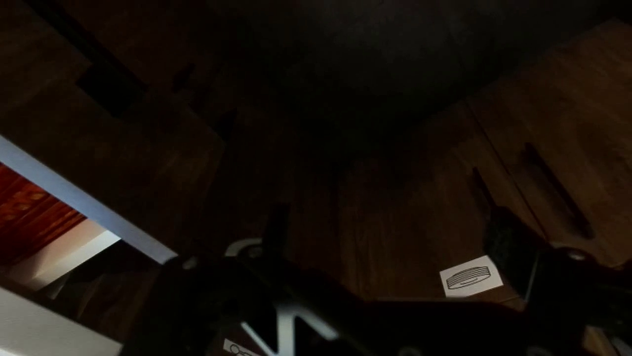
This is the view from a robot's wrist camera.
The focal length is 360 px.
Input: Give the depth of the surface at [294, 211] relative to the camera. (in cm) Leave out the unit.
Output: 77.3
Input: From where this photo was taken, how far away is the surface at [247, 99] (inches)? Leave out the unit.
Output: 32.9
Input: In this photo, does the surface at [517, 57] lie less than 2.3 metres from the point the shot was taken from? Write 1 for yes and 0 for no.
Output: 1
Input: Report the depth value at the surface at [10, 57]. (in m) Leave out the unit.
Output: 0.226
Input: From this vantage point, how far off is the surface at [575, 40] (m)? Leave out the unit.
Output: 0.869
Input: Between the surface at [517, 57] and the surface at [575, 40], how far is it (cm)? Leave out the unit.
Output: 17.0
